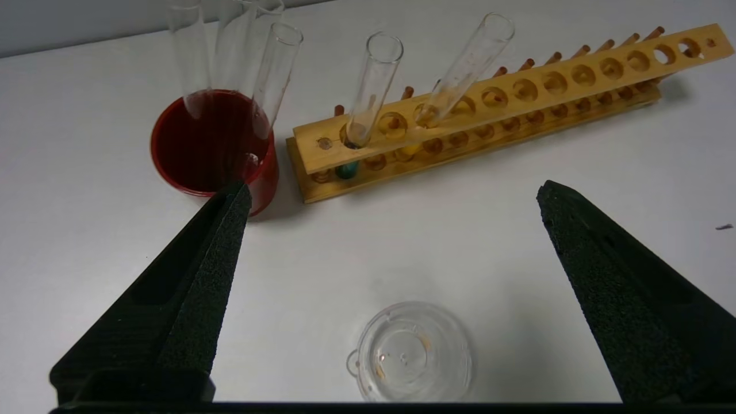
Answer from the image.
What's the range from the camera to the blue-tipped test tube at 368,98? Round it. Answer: 22cm.
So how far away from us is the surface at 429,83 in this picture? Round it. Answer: 40cm.
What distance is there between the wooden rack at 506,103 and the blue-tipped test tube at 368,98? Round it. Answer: 14cm.
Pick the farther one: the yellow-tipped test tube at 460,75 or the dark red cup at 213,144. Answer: The dark red cup.
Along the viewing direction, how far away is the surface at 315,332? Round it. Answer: 31cm.
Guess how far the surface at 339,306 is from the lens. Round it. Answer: 32cm.
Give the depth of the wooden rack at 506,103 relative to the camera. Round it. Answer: 30cm.
